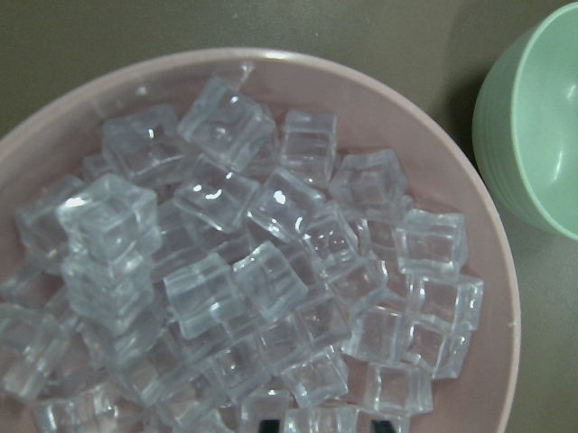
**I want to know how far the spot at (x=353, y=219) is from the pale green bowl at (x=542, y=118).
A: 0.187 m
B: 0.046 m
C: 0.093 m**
A

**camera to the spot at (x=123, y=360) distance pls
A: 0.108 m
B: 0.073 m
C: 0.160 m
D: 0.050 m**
C

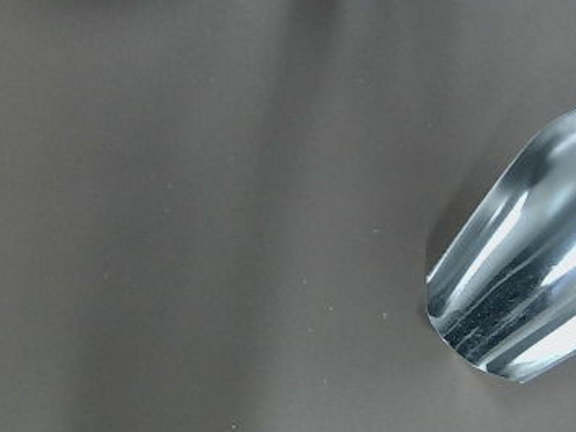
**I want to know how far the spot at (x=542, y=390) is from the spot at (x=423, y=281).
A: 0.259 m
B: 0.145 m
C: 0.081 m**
C

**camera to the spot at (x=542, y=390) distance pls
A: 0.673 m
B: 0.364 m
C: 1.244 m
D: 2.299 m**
B

